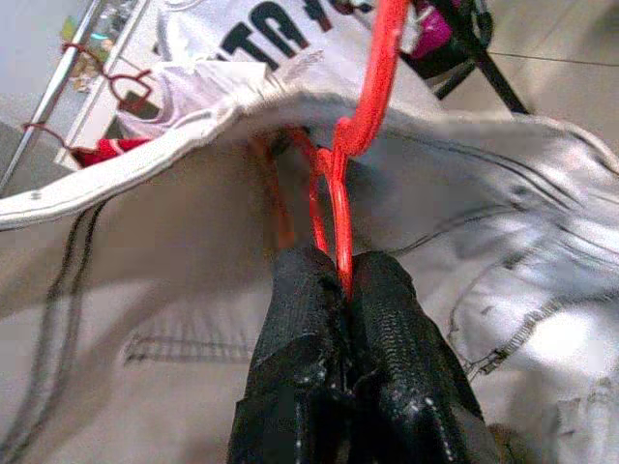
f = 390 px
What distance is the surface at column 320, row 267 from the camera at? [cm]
7.9 cm
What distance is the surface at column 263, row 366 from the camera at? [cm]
6.2 cm
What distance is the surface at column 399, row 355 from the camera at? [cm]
6.0 cm
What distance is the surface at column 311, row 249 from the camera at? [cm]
8.7 cm
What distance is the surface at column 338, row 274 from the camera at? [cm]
8.2 cm
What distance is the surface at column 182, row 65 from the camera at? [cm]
58.6 cm
